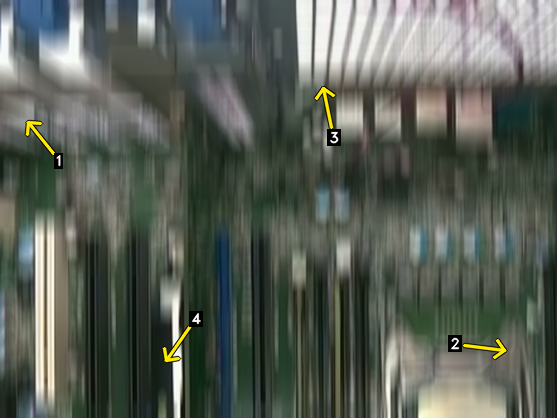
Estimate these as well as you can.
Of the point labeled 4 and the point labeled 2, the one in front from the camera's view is the point labeled 4.
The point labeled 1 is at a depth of 21.6 cm.
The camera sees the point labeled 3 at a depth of 22.6 cm.
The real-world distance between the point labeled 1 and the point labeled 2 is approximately 23.9 cm.
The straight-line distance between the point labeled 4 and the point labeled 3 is 13.3 cm.
